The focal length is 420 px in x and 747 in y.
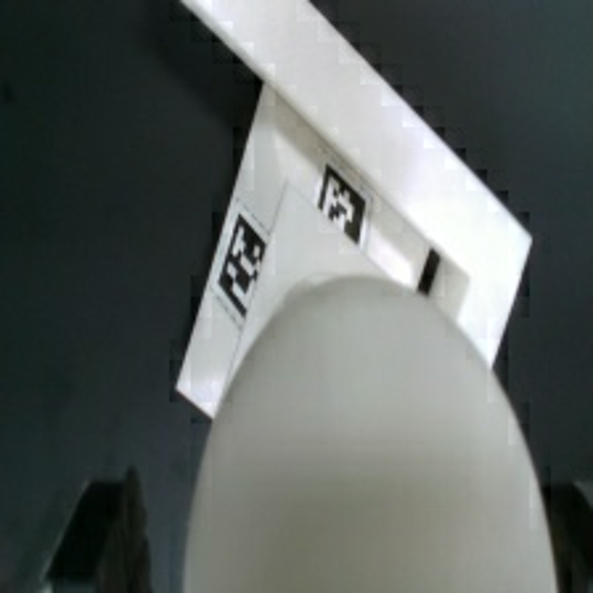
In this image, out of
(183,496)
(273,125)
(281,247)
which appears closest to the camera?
(281,247)

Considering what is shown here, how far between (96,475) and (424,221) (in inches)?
6.35

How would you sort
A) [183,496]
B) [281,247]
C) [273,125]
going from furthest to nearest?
[183,496] > [273,125] > [281,247]

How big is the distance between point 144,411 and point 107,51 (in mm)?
91

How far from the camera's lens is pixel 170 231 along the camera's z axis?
187 mm

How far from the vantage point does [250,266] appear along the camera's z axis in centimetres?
17.2

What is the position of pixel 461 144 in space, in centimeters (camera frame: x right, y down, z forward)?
(7.5, -3.9, 19.6)

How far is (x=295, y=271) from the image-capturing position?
131 mm

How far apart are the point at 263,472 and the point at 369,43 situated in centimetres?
14.4

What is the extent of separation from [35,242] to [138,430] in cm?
6.4

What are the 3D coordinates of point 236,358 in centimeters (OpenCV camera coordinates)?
(-2.0, 1.2, 13.3)

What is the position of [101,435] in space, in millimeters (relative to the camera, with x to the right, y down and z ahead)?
(-92, 37, 195)

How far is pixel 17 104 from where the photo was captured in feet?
0.579

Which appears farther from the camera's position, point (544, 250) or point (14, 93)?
point (544, 250)

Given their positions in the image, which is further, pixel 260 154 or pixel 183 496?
pixel 183 496

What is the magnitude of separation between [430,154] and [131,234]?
0.422 feet

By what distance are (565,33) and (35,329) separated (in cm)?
25.3

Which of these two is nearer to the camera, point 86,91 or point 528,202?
point 86,91

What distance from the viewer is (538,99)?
19.7 centimetres

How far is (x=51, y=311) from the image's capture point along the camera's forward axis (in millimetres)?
187

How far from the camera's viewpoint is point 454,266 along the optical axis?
17.5cm

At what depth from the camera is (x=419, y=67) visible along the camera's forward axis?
190 mm

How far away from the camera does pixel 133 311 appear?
190mm
